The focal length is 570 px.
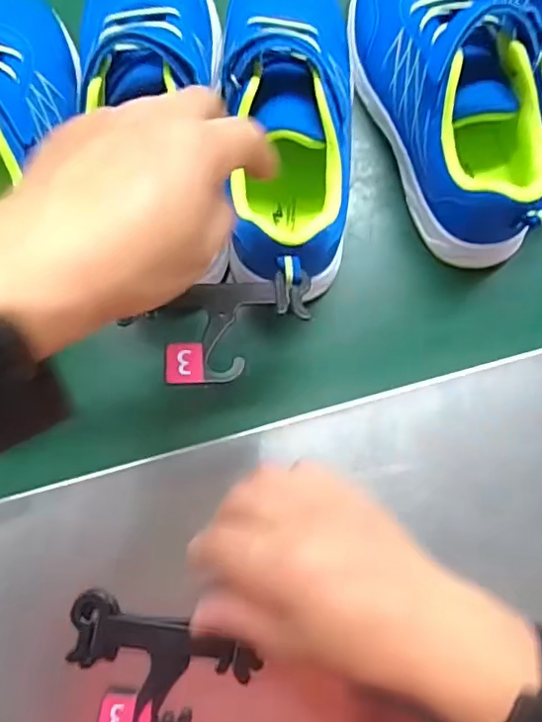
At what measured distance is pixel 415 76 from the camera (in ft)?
1.20

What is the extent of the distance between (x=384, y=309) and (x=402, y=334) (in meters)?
0.02

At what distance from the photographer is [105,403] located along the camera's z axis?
39.4 centimetres

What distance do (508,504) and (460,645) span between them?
140mm

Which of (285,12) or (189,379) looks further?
(285,12)

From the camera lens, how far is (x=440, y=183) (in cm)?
35.7

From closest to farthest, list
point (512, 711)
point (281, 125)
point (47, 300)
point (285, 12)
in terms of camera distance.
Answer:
point (47, 300) < point (512, 711) < point (281, 125) < point (285, 12)

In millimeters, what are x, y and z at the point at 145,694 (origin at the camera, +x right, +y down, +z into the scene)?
(-68, 182, 322)

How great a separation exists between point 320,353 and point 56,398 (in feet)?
0.72

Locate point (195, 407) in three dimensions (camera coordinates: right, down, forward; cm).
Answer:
(-5.2, 3.2, 40.3)

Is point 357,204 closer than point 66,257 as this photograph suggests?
No

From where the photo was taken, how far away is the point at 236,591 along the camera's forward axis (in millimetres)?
262

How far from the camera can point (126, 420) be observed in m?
0.40

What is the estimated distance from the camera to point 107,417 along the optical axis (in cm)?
39.4

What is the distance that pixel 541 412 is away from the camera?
36.8 centimetres

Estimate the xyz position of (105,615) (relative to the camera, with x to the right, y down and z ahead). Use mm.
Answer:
(-92, 141, 328)

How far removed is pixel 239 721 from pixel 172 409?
0.20m

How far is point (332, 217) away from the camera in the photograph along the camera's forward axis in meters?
0.33

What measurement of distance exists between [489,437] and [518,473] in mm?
31

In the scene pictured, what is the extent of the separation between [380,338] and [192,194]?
240mm

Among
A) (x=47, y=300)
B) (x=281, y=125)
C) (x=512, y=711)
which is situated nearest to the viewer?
(x=47, y=300)

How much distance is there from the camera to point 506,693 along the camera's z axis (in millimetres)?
232
